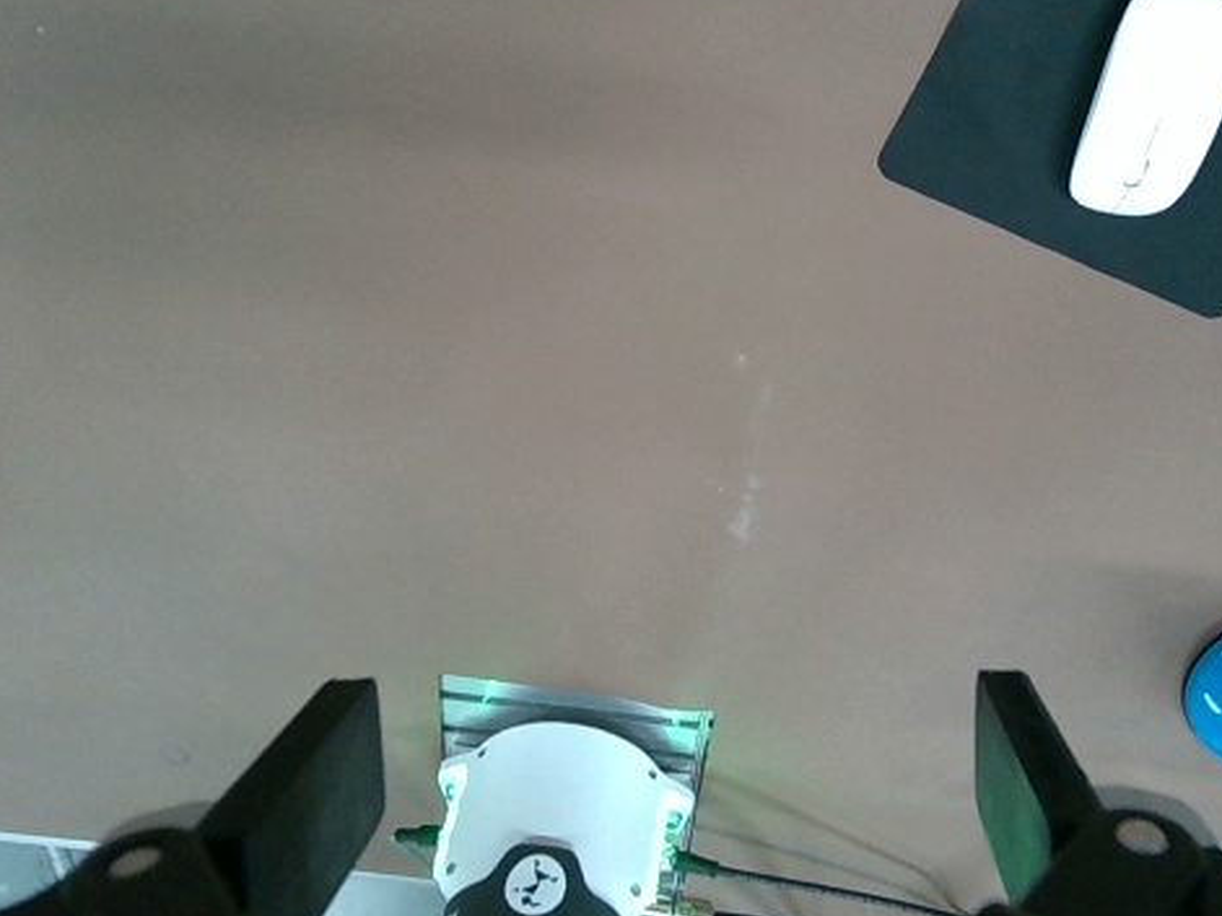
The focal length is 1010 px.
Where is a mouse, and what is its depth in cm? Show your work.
Position in the image: (1181, 40)
Edge pixels: (1102, 79), (1220, 119)
Apparent size = √((1220 - 1102)² + (119 - 79)²) = 125 px
Real size ≈ 5.7 cm
Depth = focal length · real size / apparent size = 1010 · 5.7 / 125 = 46.1 cm
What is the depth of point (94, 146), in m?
0.50
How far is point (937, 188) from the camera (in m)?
0.49
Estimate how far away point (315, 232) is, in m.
0.52
